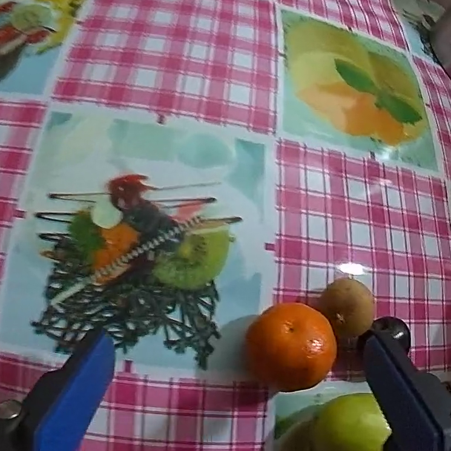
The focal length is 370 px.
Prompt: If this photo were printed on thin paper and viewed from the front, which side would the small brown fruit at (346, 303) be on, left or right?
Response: right

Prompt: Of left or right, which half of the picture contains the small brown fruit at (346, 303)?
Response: right

